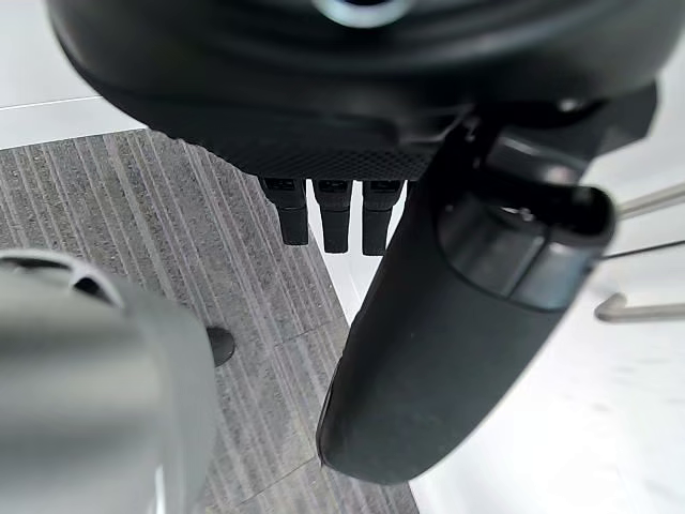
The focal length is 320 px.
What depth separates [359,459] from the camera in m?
0.071

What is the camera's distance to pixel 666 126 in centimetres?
16.4

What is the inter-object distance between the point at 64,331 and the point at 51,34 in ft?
1.453

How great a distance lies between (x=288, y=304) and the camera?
1.972 ft

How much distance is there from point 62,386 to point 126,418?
19 mm

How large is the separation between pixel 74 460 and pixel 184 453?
0.043 m

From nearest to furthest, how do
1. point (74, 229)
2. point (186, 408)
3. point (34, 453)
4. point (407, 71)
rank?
point (407, 71)
point (34, 453)
point (186, 408)
point (74, 229)

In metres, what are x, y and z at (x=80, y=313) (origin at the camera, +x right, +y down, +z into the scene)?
(-0.082, 0.012, 0.093)

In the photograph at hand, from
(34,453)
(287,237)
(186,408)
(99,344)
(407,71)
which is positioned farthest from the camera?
(287,237)

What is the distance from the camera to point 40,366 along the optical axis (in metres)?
0.078

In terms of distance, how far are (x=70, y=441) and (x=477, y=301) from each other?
3.93 inches

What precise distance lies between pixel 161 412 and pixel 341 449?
0.216 feet

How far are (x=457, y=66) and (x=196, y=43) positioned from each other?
3.5 centimetres

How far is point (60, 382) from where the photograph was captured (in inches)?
3.12

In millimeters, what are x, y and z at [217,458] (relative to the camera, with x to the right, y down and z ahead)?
(-226, 302, 514)

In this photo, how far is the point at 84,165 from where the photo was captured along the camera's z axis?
0.507 m

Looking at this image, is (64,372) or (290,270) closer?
(64,372)

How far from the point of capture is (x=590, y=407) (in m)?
0.258

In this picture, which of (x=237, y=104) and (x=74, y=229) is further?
(x=74, y=229)

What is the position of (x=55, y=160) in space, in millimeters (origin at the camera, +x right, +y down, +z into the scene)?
(-475, -177, 493)

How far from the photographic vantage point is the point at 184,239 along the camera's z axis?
0.551 meters

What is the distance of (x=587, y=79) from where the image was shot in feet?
0.137

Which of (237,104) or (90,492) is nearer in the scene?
(237,104)
